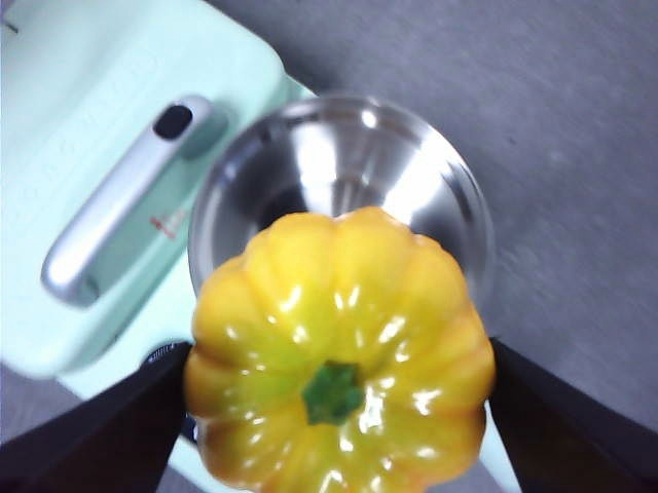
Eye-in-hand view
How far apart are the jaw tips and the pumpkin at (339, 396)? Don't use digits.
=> Three centimetres
